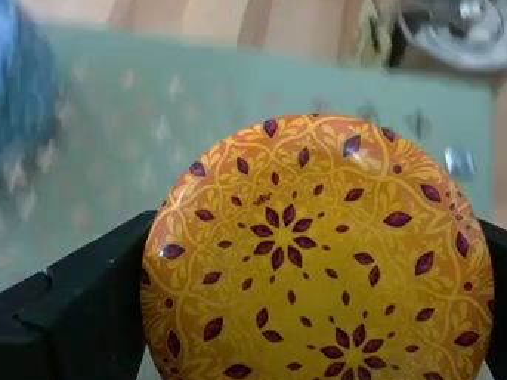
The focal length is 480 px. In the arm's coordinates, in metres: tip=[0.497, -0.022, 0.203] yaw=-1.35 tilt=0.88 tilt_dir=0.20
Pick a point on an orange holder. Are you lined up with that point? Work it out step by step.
Orange holder: pixel (315, 266)
Where the gripper would land if it went straight down: (308, 232)
Gap right in the picture ≈ -0.001 m
Gap up in the picture ≈ -0.015 m
Picture right, in the arm's axes = (cos(yaw), sin(yaw)) = (cos(-1.35), sin(-1.35)) = (0.219, -0.976)
Picture up, in the arm's axes = (-sin(yaw), cos(yaw)) = (0.976, 0.219)
Move = gap right × picture right + gap up × picture up = -0.001 × (0.219, -0.976) + (-0.015) × (0.976, 0.219) = (-0.015, -0.002) m
Goal = tip + move = (0.497, -0.022) + (-0.015, -0.002) = (0.482, -0.024) m
Distance to move = √((-0.015)² + (-0.002)²) = 0.015 m
Lined up (within 0.02 m)? 0.015 < 0.02, so yes
